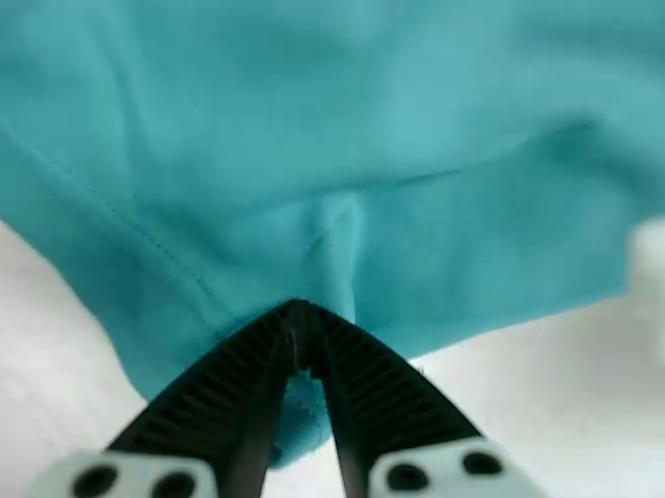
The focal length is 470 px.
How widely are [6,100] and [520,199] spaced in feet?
0.440

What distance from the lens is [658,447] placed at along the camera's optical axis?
18.0 centimetres

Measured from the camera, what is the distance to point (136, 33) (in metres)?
0.107

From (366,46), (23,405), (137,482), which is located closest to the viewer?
(137,482)

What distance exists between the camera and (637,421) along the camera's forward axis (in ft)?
0.565

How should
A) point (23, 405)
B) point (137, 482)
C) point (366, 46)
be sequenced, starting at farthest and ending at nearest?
point (23, 405)
point (366, 46)
point (137, 482)

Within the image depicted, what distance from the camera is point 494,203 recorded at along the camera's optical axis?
0.438ft

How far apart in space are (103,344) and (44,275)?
2.8cm

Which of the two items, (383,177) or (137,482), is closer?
(137,482)

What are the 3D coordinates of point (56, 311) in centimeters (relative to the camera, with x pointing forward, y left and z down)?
(14.1, 8.2, 1.9)

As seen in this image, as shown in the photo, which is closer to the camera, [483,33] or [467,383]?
[483,33]

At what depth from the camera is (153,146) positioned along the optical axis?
11.9 centimetres

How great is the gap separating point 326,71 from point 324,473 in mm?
145

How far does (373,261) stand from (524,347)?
6.0 centimetres

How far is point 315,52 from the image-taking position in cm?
11.3

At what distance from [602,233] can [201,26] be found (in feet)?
0.396

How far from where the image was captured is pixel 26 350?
0.482 ft

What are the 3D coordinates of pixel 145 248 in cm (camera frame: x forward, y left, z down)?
(12.9, 5.1, 0.0)

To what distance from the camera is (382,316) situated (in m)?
0.140

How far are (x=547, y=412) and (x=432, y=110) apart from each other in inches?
4.58

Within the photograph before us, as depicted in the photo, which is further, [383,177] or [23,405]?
[23,405]

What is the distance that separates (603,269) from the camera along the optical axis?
0.139m

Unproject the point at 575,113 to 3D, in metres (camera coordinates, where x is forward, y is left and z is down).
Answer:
(0.124, -0.064, -0.036)
